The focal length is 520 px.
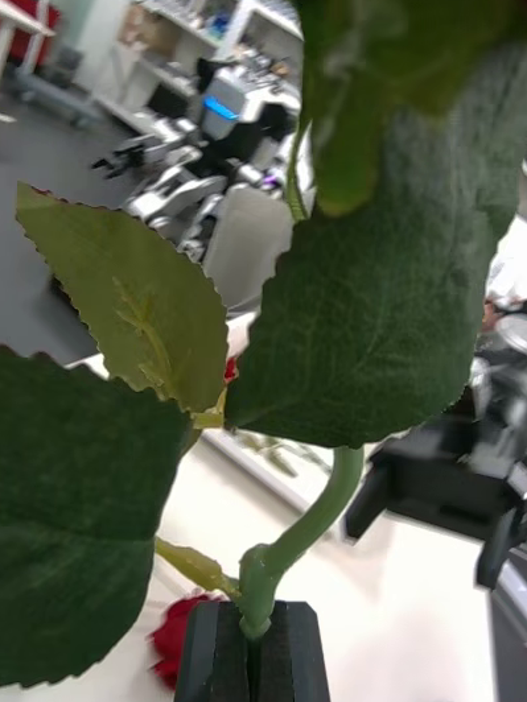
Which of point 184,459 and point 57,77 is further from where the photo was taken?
point 57,77

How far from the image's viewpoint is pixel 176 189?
2.195m

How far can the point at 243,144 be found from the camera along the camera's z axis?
2.193 meters

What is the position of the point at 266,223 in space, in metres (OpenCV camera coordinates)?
(0.007, -0.343, 1.400)

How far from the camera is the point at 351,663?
0.576 metres

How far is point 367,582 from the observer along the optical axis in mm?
704

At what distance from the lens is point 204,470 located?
71.7 cm

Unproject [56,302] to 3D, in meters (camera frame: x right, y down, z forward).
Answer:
(-0.950, -0.221, 2.361)

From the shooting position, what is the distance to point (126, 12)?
5.712 m

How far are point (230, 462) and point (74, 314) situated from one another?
182.2 cm

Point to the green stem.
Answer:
[300, 535]

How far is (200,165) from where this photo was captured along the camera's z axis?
2.282 m

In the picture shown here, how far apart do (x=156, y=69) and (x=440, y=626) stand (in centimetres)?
661.0

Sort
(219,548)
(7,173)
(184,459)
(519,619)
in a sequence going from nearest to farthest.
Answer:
(219,548), (184,459), (519,619), (7,173)

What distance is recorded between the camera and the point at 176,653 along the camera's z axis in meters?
0.432

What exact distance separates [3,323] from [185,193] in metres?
0.912

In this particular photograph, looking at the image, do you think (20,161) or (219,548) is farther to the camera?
(20,161)

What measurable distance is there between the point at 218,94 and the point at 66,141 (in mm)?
3052
